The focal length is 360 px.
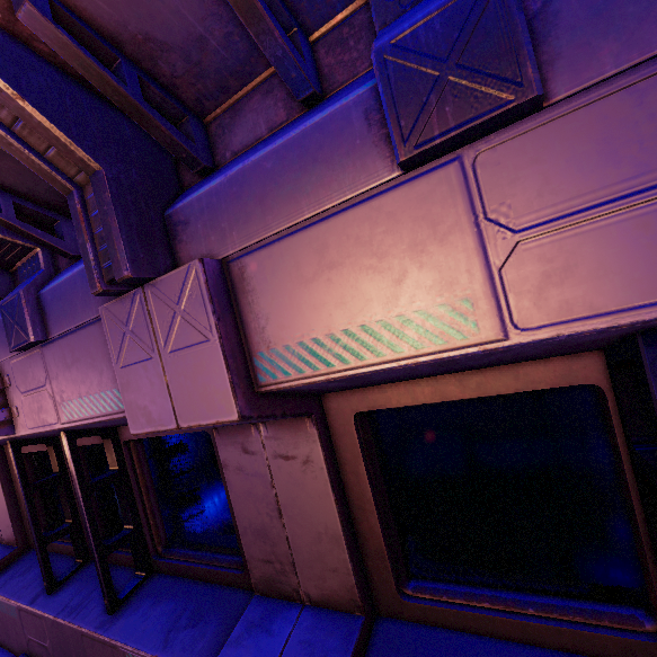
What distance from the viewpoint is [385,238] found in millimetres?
1325

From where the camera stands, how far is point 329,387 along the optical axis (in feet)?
5.84

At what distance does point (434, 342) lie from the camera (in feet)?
4.19

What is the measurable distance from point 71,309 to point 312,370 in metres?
1.89

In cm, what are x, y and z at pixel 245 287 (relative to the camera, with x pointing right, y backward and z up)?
(-39, -168, 18)

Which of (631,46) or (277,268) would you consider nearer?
(631,46)

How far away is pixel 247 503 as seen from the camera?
2.41 meters

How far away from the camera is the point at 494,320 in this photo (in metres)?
1.17

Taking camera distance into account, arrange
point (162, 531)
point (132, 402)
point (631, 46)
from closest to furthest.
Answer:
1. point (631, 46)
2. point (132, 402)
3. point (162, 531)

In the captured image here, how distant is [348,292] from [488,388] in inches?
33.5

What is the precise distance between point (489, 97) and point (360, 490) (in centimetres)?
195

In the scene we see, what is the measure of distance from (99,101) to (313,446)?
204 cm

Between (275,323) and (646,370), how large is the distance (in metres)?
1.33

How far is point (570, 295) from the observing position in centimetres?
107

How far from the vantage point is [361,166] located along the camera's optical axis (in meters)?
1.33

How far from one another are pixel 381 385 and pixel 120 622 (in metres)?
3.00

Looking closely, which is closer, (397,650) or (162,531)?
(397,650)

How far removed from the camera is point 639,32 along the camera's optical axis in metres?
0.93

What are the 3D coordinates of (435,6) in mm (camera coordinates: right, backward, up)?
(311, -1075, 932)

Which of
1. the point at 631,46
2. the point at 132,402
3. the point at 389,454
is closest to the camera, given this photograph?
the point at 631,46

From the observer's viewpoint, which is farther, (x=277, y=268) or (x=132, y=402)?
(x=132, y=402)

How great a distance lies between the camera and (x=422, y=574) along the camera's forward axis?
2158mm

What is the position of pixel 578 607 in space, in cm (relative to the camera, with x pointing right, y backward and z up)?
(121, -170, -136)
